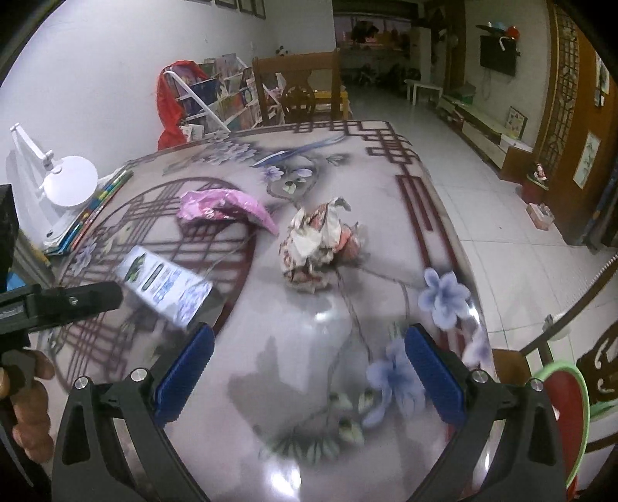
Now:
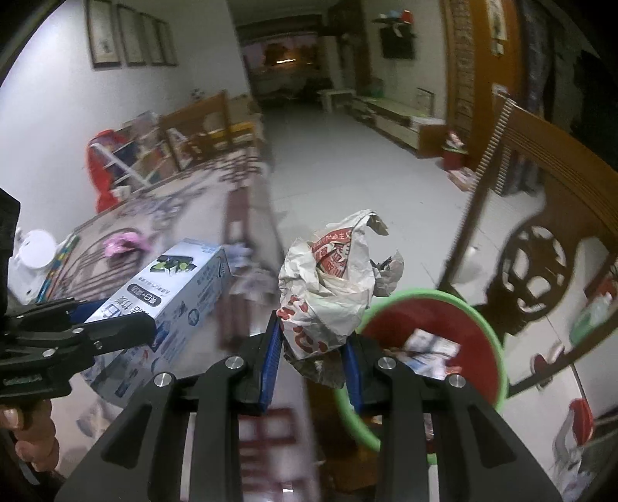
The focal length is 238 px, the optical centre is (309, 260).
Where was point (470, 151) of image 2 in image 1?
[551, 188]
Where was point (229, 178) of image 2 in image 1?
[382, 154]
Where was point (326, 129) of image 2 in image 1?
[410, 120]
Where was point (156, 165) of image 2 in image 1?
[238, 111]
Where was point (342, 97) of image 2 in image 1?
[428, 92]
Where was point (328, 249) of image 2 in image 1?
moved
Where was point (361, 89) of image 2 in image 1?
[450, 89]
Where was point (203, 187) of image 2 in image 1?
[345, 154]
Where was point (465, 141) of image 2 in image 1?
[549, 177]
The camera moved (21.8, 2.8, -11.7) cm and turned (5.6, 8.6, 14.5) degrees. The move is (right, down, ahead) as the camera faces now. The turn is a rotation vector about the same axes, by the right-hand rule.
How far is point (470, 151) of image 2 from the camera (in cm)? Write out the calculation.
In image 1: (551, 188)
Lens distortion: too large to triangulate
Depth ~ 164.8 cm
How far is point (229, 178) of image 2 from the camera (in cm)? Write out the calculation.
In image 1: (382, 154)
Lens distortion: too large to triangulate
Depth ~ 52.7 cm
